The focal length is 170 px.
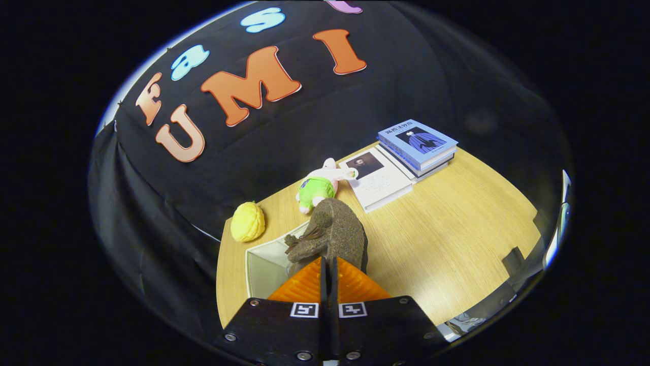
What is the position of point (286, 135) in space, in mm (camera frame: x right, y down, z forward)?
(-186, -270, 680)

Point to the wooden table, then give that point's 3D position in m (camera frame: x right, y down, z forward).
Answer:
[457,229], at (0.308, 0.108, 0.302)

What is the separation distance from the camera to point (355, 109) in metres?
0.65

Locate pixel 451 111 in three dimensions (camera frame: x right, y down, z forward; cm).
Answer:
(71.8, -52.4, 66.8)

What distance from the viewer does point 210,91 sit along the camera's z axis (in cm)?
43.3

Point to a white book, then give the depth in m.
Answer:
[378, 183], 0.477 m

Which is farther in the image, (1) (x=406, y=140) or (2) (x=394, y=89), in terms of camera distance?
(2) (x=394, y=89)

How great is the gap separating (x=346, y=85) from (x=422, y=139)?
1.353 feet

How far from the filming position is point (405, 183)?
43.4cm

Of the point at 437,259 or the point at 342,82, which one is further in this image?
the point at 342,82

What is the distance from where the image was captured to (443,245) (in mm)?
295

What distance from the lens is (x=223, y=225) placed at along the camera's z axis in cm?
98.4

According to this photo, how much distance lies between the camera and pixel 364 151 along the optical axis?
2.064 ft

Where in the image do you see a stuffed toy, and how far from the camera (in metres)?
(320, 184), 0.470 metres

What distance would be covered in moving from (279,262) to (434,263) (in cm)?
36.5

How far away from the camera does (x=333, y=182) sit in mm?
498

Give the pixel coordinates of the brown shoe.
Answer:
(332,234)

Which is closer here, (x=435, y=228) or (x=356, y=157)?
(x=435, y=228)

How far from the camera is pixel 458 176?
1.318 ft

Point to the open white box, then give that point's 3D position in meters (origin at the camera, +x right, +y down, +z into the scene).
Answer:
(264, 264), at (-0.150, 0.199, 0.330)

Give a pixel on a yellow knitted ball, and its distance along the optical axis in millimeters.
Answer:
[248,221], 517 millimeters

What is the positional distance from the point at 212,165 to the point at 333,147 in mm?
621

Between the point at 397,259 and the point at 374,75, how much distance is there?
79.0 cm
